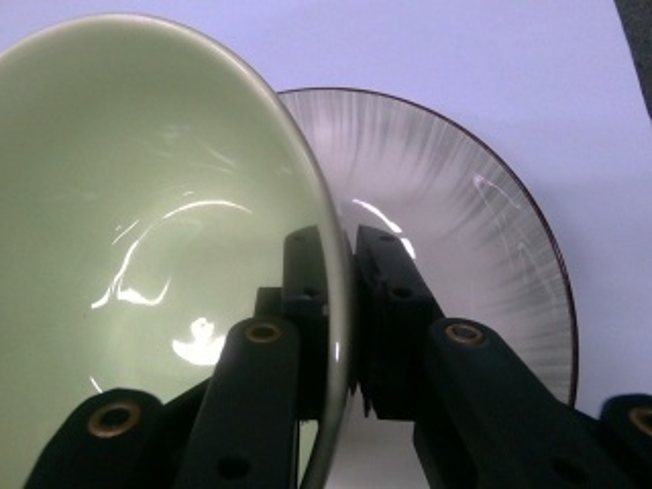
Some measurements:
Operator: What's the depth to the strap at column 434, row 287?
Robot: There isn't a strap in this view.
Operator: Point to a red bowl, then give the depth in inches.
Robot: No red bowl in view, so I can't say.
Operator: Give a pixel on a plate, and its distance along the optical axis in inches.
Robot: column 465, row 243, 6 inches
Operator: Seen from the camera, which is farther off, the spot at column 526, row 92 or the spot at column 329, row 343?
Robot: The spot at column 526, row 92, I'd say.
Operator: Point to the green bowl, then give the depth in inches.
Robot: column 88, row 253, 7 inches
